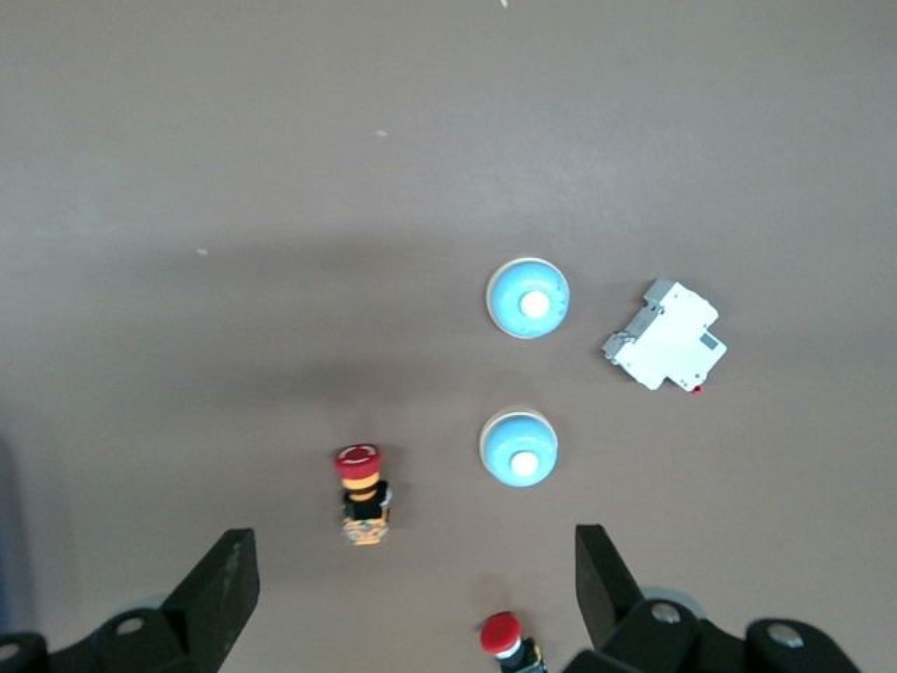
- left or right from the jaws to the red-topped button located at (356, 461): Left.
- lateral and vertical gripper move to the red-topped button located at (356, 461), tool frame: Left 6 cm, then down 7 cm.
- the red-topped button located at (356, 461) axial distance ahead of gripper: 26 cm.
